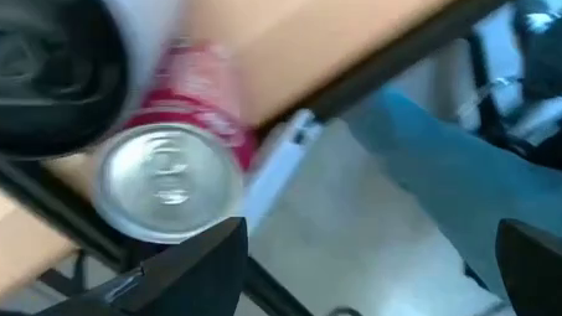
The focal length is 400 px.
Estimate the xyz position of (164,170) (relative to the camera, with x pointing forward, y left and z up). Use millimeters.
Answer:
(167, 46, -5)

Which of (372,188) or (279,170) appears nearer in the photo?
(279,170)

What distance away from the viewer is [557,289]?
0.07 m

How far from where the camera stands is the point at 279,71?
27.7 cm

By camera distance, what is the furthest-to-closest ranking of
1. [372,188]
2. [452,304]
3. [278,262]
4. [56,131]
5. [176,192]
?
1. [452,304]
2. [278,262]
3. [372,188]
4. [176,192]
5. [56,131]

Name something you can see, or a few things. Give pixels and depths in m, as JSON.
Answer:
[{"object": "red can", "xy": [176, 162], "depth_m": 0.166}]

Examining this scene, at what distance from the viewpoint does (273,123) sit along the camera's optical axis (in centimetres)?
29.5

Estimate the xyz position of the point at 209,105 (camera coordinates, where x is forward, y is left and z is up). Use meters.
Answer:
(0.166, 0.029, 0.021)

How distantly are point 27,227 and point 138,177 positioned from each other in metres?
0.18

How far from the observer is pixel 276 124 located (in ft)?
0.97

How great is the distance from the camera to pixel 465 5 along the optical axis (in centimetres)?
25.7

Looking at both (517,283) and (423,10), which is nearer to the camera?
(517,283)

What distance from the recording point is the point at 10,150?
0.12 m

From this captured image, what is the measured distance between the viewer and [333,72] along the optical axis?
28.1 centimetres

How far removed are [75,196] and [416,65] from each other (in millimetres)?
254

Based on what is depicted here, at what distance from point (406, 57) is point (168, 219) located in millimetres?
192

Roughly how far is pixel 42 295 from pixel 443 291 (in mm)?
1530

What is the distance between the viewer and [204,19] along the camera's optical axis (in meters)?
0.26
